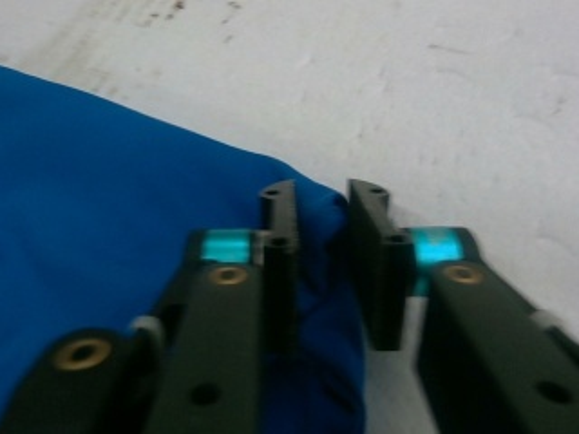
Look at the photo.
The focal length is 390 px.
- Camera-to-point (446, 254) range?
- Approx. 3.1 inches
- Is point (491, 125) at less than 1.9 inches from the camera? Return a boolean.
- False
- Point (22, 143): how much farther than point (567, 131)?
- Approx. 1.8 inches
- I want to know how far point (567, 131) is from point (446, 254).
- Approx. 2.6 inches
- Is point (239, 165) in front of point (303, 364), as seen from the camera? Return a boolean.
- False
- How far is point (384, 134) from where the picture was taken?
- Approx. 5.0 inches
